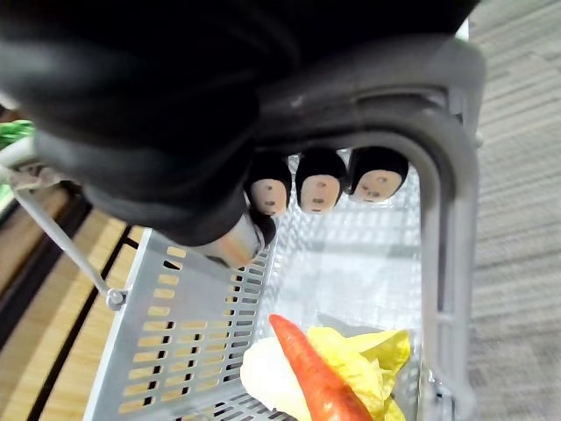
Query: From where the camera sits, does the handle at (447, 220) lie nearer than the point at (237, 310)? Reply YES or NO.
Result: YES.
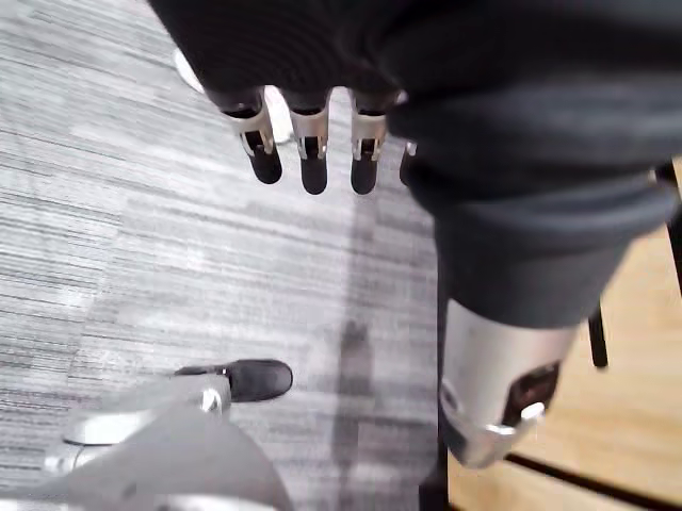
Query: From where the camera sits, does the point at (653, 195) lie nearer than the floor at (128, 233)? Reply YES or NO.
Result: YES.
